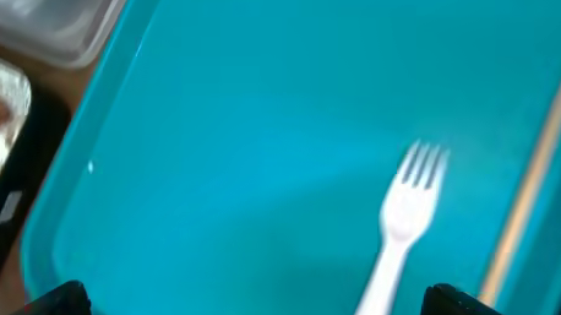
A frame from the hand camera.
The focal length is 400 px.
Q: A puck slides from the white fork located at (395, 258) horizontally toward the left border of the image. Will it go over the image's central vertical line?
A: yes
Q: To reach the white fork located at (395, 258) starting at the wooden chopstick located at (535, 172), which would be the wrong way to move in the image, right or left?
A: right
